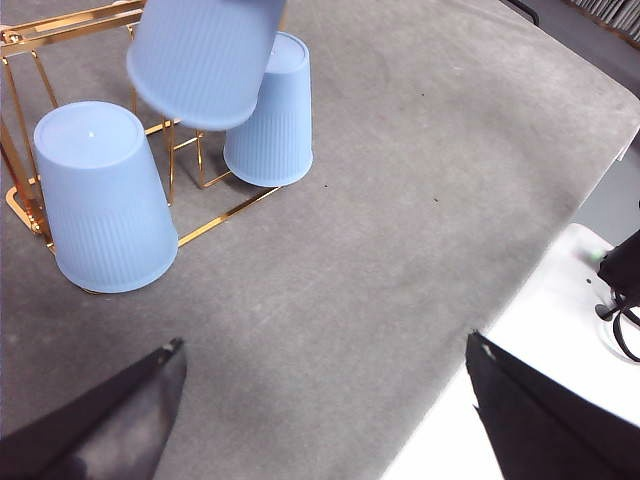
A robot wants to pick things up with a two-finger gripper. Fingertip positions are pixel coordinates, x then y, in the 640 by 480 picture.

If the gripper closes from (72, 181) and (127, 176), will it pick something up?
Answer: No

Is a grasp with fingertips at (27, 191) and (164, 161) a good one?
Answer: Yes

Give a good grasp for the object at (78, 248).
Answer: [[17, 191], [176, 173]]

